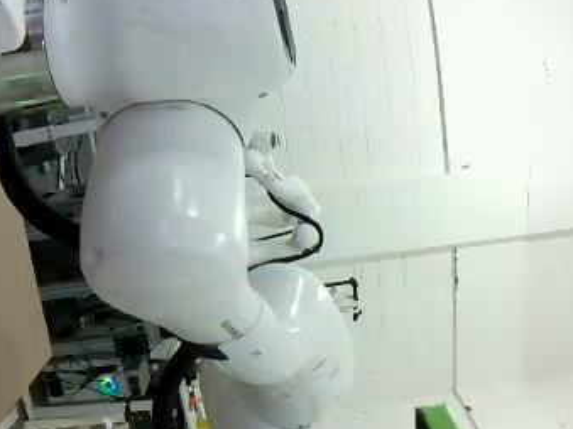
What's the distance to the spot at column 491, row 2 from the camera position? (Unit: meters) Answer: Around 4.081 m.
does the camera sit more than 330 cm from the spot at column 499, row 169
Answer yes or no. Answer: yes
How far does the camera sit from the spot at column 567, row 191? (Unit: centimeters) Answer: That's 440.3 cm.
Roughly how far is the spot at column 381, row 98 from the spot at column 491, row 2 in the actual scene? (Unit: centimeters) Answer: Roughly 108.6 cm in a straight line.
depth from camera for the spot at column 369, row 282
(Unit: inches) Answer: 183.0 in.
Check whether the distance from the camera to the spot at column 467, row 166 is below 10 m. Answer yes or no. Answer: yes
